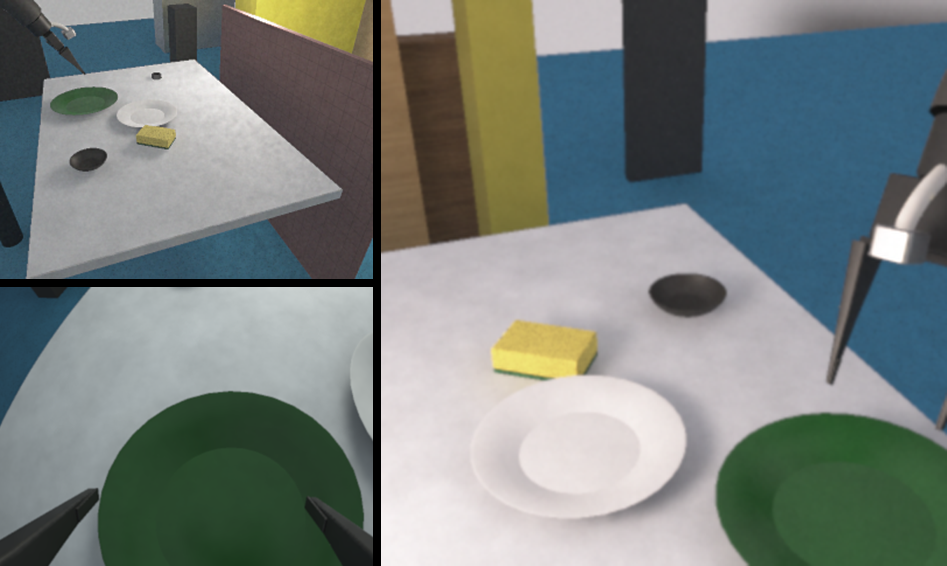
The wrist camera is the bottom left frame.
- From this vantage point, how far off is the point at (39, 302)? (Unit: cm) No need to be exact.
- 144 cm.
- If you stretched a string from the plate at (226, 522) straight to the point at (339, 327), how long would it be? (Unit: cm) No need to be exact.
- 28 cm.
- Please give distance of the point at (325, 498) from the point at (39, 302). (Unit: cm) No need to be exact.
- 186 cm.
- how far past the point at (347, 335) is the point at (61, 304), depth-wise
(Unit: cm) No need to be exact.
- 108 cm.
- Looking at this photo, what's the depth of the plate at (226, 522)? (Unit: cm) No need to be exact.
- 23 cm.
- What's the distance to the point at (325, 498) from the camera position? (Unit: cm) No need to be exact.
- 21 cm.
